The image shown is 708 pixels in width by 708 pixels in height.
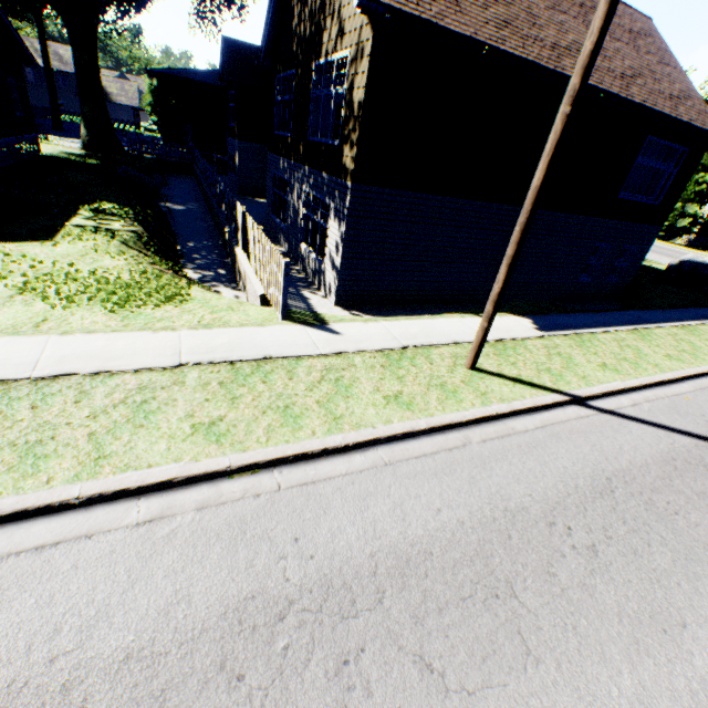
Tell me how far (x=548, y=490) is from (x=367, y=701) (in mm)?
3167

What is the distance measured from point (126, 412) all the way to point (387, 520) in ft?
11.0

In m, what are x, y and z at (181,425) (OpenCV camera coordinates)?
(-2.08, 0.86, 4.28)

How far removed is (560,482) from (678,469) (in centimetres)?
221

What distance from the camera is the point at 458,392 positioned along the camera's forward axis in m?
5.90

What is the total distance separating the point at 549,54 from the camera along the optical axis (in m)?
9.88

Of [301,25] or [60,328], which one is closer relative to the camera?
[60,328]

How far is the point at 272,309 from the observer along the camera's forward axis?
8.05 meters

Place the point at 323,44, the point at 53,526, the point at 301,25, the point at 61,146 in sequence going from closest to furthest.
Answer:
the point at 53,526 < the point at 323,44 < the point at 301,25 < the point at 61,146

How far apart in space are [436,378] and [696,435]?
461cm

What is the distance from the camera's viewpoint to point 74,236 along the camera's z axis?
32.3 feet

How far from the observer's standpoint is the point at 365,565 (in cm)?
329

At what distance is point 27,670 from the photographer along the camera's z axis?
92.4 inches

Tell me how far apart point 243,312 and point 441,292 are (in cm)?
750

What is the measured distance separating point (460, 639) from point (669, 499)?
3.78m

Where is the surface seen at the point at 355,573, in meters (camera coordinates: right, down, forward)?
(0.02, 2.00, 3.22)

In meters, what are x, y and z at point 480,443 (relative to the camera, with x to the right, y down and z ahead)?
(1.81, 1.27, 5.06)

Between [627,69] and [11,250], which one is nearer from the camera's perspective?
[11,250]

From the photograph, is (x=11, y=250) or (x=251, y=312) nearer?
(x=251, y=312)

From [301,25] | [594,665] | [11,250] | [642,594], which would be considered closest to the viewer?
[594,665]

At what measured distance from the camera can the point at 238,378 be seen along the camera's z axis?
17.2ft

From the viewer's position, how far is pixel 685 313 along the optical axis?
12836mm

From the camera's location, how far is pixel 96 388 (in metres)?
4.59
